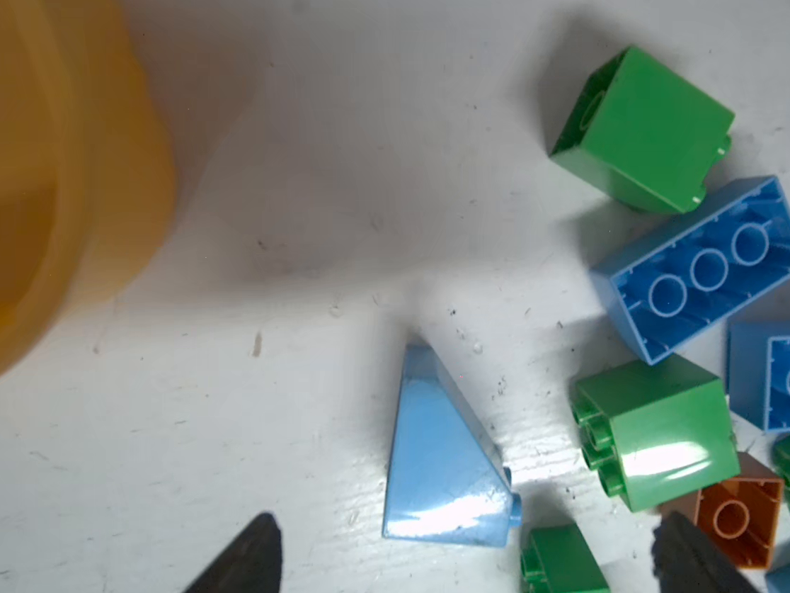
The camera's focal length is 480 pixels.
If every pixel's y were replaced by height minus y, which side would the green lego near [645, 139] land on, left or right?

right

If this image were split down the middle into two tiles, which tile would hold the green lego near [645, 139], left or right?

right

